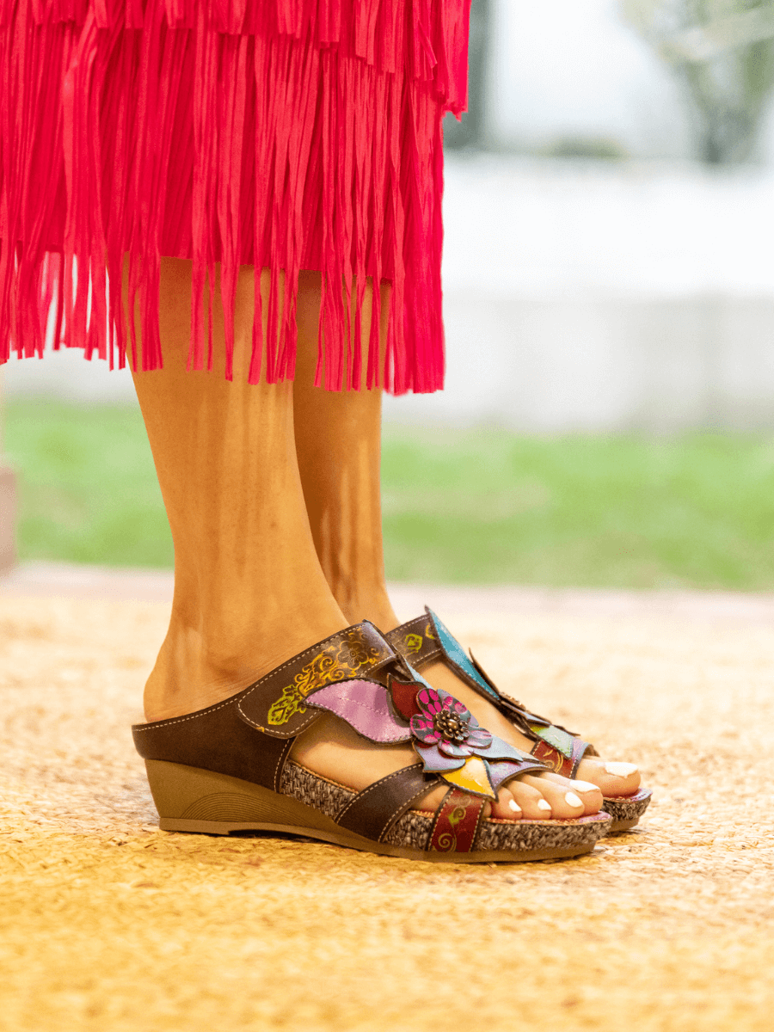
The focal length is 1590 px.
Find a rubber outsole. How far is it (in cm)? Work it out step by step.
Position in the image: (300, 819)
Endpoints: (151, 794), (592, 850)
Span in pixels = √((592 - 151)² + (850 - 794)²) = 445 px
True span ≈ 23.2 cm
Depth = focal length · true span / span in pixels = 1590 · 23.2 / 445 = 82.9 cm
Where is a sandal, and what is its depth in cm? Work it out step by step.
Position in the image: (380, 816)
Endpoints: (132, 729), (607, 816)
Span in pixels = √((607 - 132)² + (816 - 729)²) = 483 px
True span ≈ 24.8 cm
Depth = focal length · true span / span in pixels = 1590 · 24.8 / 483 = 81.6 cm
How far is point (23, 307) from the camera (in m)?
0.826
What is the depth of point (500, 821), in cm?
79.1
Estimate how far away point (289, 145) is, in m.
0.806
